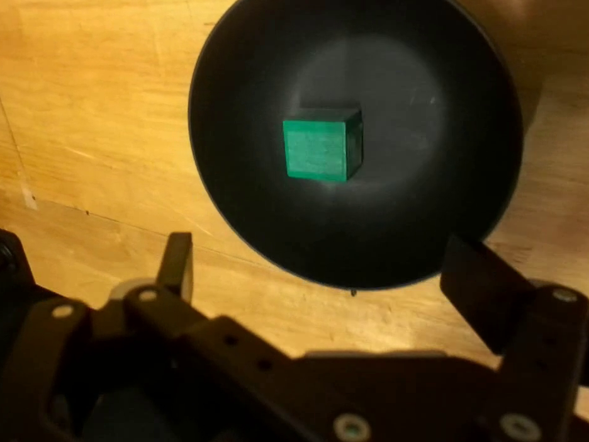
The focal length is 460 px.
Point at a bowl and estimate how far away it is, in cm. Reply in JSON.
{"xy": [416, 221], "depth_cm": 27.7}
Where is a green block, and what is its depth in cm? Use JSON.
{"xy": [317, 150], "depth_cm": 27.7}
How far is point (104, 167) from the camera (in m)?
0.450
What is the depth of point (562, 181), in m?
0.252
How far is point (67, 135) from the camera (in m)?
0.458
